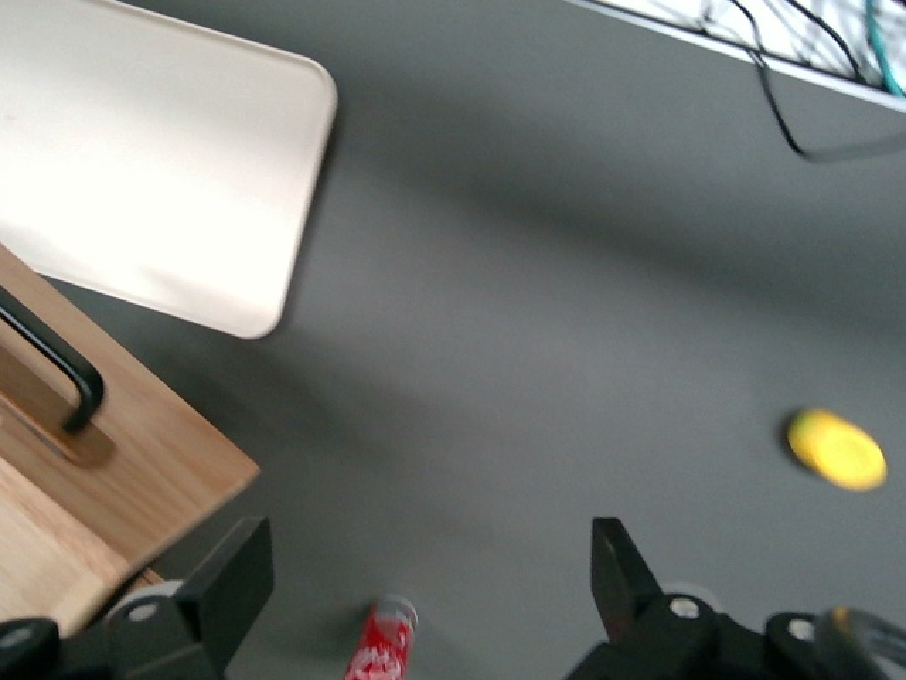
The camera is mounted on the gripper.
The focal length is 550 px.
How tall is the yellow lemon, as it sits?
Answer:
approx. 50 mm
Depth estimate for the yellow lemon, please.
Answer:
approx. 479 mm
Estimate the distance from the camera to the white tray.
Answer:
approx. 524 mm
